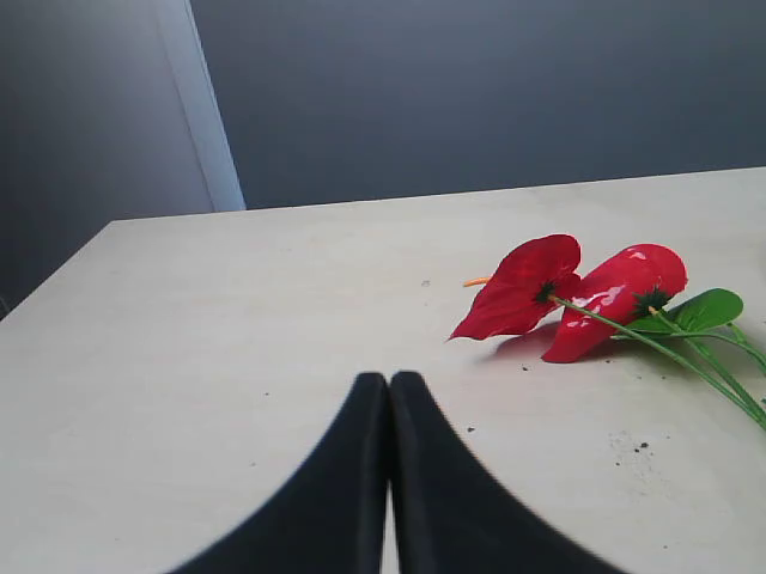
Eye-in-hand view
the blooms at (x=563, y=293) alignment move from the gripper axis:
right: 129 mm, down: 99 mm
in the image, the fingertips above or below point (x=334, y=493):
above
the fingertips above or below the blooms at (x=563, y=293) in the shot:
below
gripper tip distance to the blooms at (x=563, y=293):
331 mm
